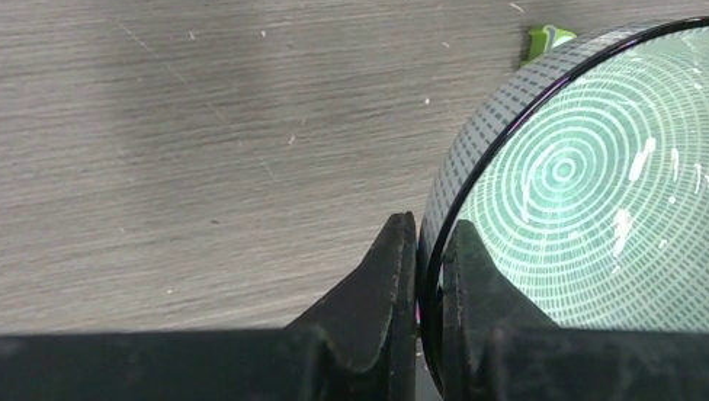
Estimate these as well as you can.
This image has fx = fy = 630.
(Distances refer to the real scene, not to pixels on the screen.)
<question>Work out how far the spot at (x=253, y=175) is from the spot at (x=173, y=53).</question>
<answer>0.072 m</answer>
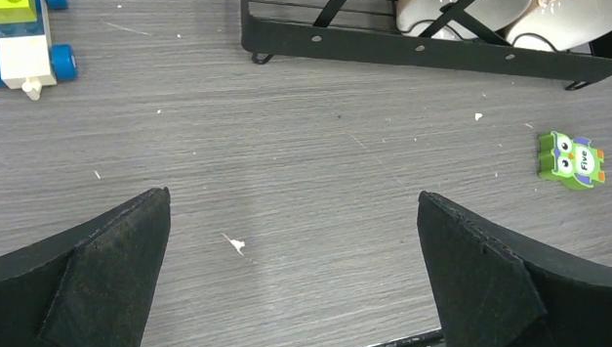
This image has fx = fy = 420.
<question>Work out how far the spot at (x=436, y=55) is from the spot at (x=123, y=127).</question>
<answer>0.278 m</answer>
